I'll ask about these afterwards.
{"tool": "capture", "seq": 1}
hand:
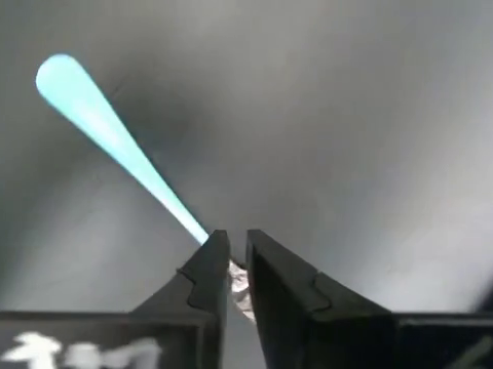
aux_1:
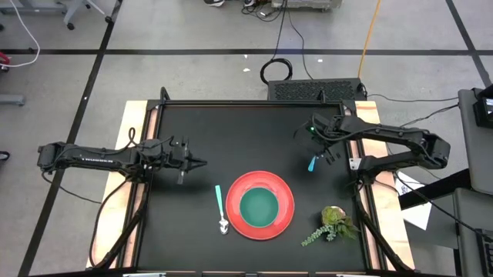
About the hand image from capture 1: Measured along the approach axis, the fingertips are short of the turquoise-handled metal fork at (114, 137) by 5 cm.
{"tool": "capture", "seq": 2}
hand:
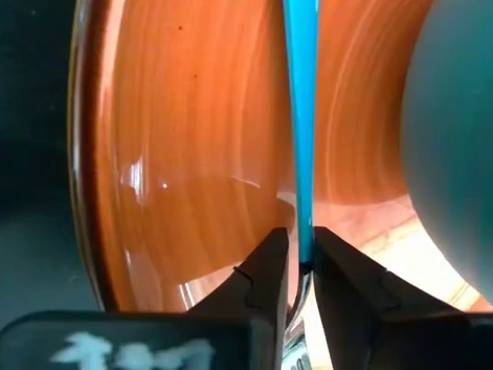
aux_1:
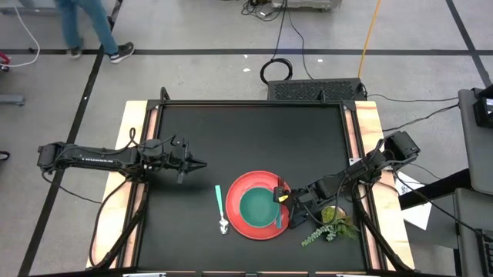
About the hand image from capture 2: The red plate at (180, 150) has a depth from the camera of 8 cm.
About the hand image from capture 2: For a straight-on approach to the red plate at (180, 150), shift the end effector 3 cm left and 3 cm up.
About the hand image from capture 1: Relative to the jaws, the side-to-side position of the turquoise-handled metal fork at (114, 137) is 5 cm left.
